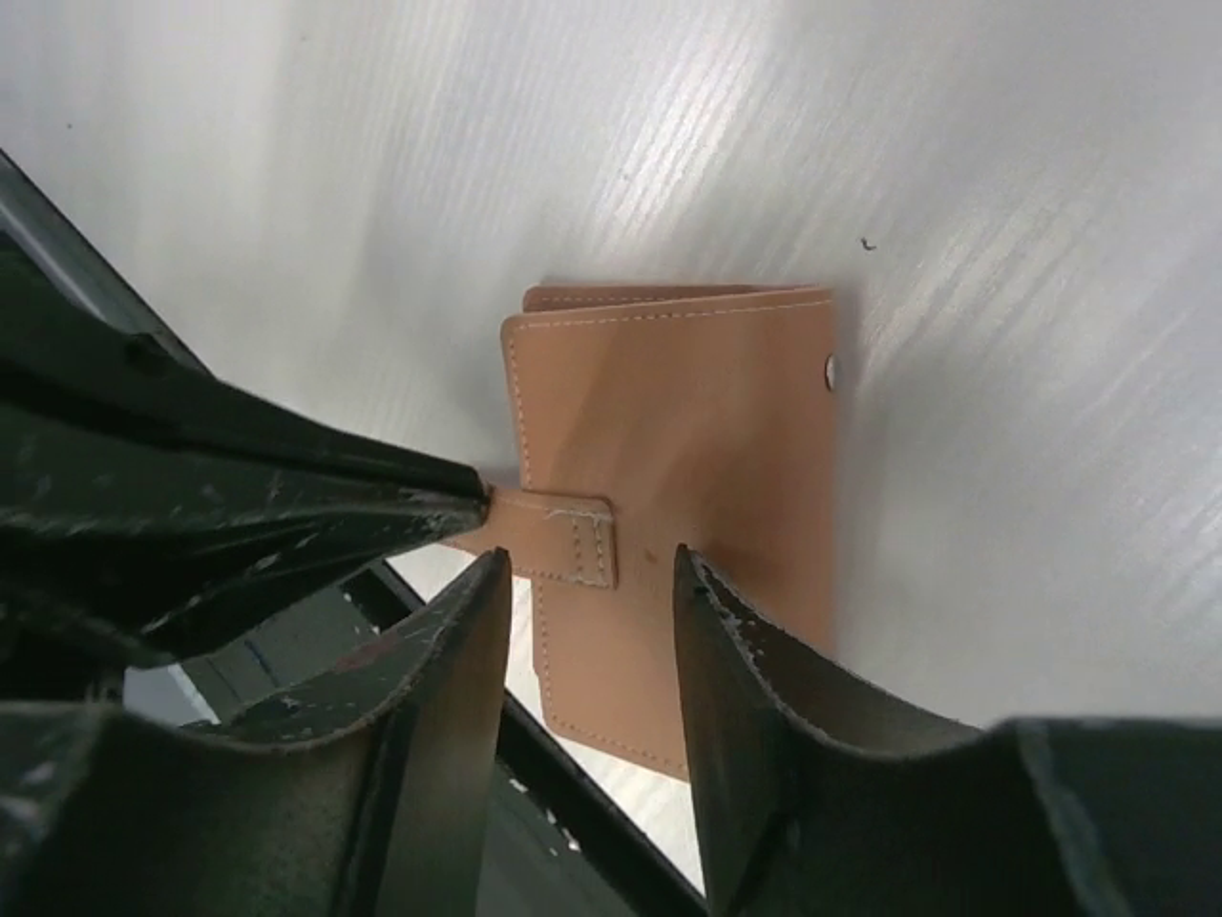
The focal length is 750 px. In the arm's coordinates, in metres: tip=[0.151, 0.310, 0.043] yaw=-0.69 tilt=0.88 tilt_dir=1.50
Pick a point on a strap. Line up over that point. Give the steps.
Strap: pixel (558, 535)
Spot straight below the gripper: (637, 545)
Error right in the image ≈ -0.022 m
Error up in the image ≈ -0.001 m
Image right, in the arm's axes = (cos(yaw), sin(yaw)) = (cos(-0.69), sin(-0.69)) = (0.771, -0.637)
Image up, in the arm's axes = (-sin(yaw), cos(yaw)) = (0.637, 0.771)
Move = error right · image right + error up · image up = -0.022 · (0.771, -0.637) + (-0.001) · (0.637, 0.771) = (-0.018, 0.013) m
Target = tip + move = (0.151, 0.310) + (-0.018, 0.013) = (0.133, 0.323) m
Length of the move = √((-0.018)² + 0.013²) = 0.022 m
Lined up before moving (within 0.02 m)? 0.022 ≥ 0.02, so no
